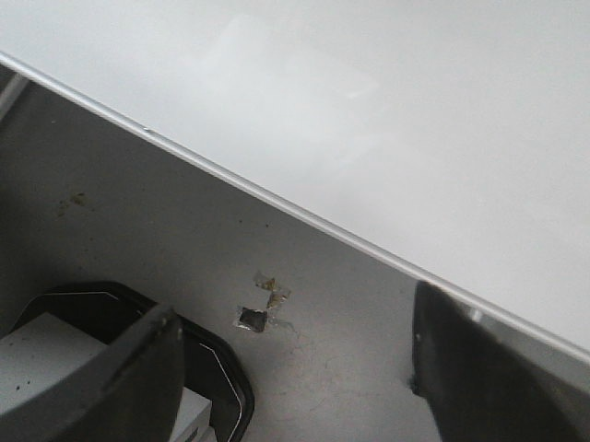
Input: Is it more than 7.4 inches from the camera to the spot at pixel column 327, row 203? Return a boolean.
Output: true
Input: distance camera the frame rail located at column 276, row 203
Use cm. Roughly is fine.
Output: It's about 48 centimeters away.
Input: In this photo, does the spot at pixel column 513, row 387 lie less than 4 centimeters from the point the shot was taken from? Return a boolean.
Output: false
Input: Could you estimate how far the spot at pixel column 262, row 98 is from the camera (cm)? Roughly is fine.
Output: Approximately 39 centimeters.
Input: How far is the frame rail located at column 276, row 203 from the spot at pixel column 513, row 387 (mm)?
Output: Approximately 409 millimeters.
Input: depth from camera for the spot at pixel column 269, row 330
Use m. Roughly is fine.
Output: It's 1.11 meters away.
